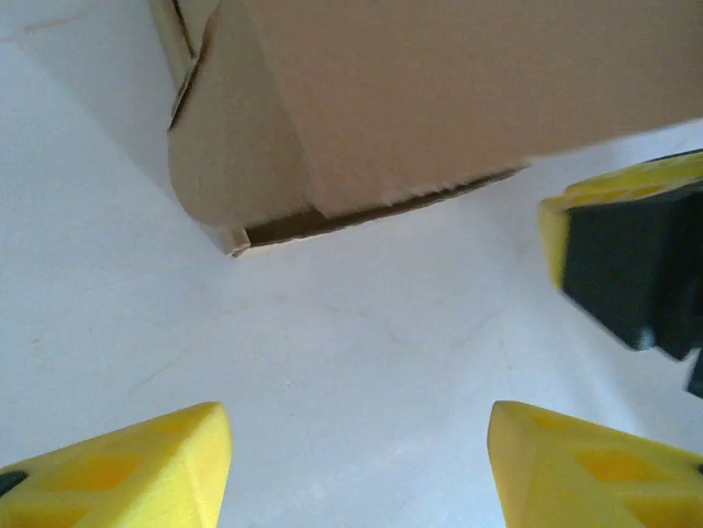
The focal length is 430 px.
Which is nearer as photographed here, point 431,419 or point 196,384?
point 196,384

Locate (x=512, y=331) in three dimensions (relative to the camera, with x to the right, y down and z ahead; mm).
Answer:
(102, 43, 274)

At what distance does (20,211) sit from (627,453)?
226 mm

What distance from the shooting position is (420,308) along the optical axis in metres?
0.251

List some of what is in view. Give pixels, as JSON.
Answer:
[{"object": "paper box", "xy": [460, 88]}]

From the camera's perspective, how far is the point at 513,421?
80mm

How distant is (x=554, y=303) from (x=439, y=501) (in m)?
0.145

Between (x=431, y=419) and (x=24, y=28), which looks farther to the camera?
(x=431, y=419)

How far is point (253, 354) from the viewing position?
0.215 metres

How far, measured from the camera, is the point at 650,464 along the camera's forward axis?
2.56 inches

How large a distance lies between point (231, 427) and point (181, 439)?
5.77 inches

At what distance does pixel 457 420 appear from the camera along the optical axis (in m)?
0.255

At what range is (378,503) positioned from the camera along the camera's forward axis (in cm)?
23.3

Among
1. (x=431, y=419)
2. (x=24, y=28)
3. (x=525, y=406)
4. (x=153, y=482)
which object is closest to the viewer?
(x=153, y=482)

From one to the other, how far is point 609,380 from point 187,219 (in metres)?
0.296

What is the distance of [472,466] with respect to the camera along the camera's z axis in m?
0.257

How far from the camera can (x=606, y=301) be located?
15.8 centimetres

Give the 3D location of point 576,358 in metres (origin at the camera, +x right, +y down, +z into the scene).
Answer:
(0.153, 0.064, 0.292)
